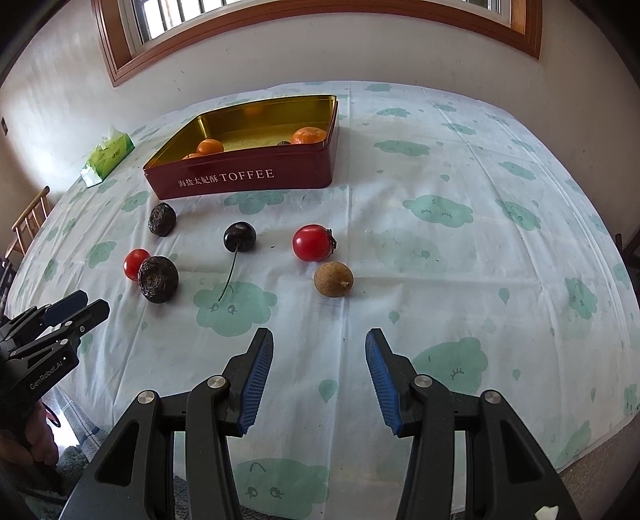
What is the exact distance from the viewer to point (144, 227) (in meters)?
0.241

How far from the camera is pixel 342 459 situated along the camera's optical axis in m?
0.109

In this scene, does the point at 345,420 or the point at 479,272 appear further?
the point at 479,272

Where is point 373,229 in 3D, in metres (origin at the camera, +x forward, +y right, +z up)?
(0.203, 0.045, 0.036)

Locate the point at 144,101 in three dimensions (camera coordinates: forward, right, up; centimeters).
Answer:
(61.7, -70.1, 68.2)

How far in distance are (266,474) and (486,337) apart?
170 mm

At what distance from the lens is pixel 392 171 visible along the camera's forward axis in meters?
0.249

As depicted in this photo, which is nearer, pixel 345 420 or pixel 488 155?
pixel 345 420

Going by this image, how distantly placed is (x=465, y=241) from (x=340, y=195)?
12.5 centimetres

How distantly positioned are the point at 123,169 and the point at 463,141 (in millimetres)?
653

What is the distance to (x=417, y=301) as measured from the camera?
0.163 metres

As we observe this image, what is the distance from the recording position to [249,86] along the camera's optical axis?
0.602 meters

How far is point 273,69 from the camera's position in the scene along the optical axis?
55.4 centimetres

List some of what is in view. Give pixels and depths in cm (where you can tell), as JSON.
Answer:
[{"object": "red TOFFEE tin", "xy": [243, 178], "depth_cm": 23.7}, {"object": "dark cherry", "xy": [239, 237], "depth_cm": 18.9}, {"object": "small red tomato", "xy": [311, 242], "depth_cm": 17.5}, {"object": "brown longan", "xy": [333, 279], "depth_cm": 15.8}, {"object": "green tissue box", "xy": [107, 155]}]

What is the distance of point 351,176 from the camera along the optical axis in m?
0.247

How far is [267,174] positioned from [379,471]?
0.859 ft

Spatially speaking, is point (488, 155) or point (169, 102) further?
point (169, 102)

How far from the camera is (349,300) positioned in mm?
169
